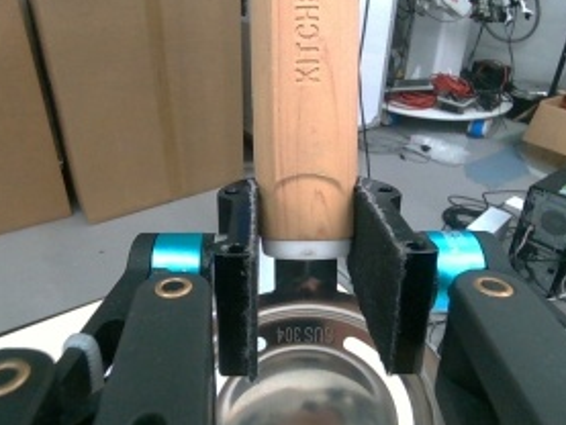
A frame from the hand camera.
The camera sees the wooden handle at pixel column 303, row 86 at a depth of 0.10 m.
Comparing how far pixel column 413, row 127 and pixel column 15, row 254 are from the camera, the nearer is pixel column 15, row 254.
In the real scene, pixel column 142, row 127 and the wooden handle at pixel column 303, row 86 are separated by 1.72 m, point to point.
Pixel column 142, row 127 appears at a camera distance of 1.70 m.
In terms of distance to the camera, between pixel column 107, row 221 and pixel column 88, row 291 the larger belongs to pixel column 107, row 221.
The distance separating pixel column 413, row 127 and pixel column 88, row 291 is roughly 2.11 m.
Along the camera's viewing axis, pixel column 13, row 254 is 1.57 m out.
